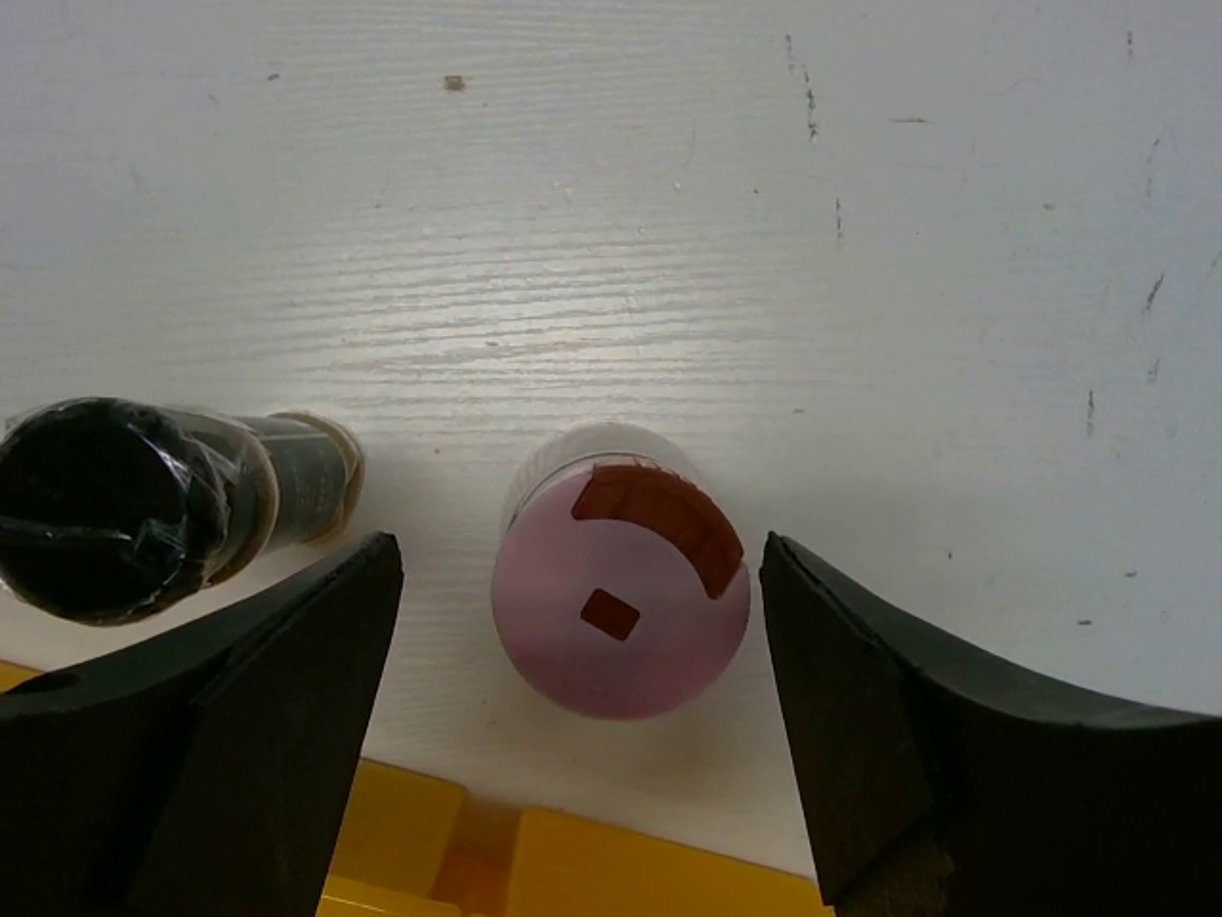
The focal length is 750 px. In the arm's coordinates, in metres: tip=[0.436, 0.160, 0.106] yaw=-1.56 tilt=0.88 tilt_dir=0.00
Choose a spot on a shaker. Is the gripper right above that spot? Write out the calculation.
Shaker: pixel (619, 612)
Spot straight below the gripper: (579, 553)
Offset right in the image ≈ 0.008 m
Offset up in the image ≈ -0.009 m
Image right, in the arm's axes = (cos(yaw), sin(yaw)) = (cos(-1.56), sin(-1.56)) = (0.011, -1.000)
Image up, in the arm's axes = (-sin(yaw), cos(yaw)) = (1.000, 0.011)
Move = offset right * image right + offset up * image up = 0.008 * (0.011, -1.000) + (-0.009) * (1.000, 0.011) = (-0.009, -0.008) m
Goal = tip + move = (0.436, 0.160) + (-0.009, -0.008) = (0.427, 0.152) m
Length of the move = sqrt((-0.009)^2 + (-0.008)^2) = 0.012 m
Lined up (within 0.02 m)? 0.012 < 0.02, so yes
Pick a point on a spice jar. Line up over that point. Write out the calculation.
Spice jar: pixel (117, 507)
Spot straight below the gripper: (579, 553)
Offset right in the image ≈ -0.081 m
Offset up in the image ≈ 0.010 m
Image right, in the arm's axes = (cos(yaw), sin(yaw)) = (cos(-1.56), sin(-1.56)) = (0.011, -1.000)
Image up, in the arm's axes = (-sin(yaw), cos(yaw)) = (1.000, 0.011)
Move = offset right * image right + offset up * image up = -0.081 * (0.011, -1.000) + 0.010 * (1.000, 0.011) = (0.009, 0.081) m
Goal = tip + move = (0.436, 0.160) + (0.009, 0.081) = (0.445, 0.241) m
Length of the move = sqrt(0.009^2 + 0.081^2) = 0.081 m
Already lined up (within 0.02 m)? 0.081 >= 0.02, so no
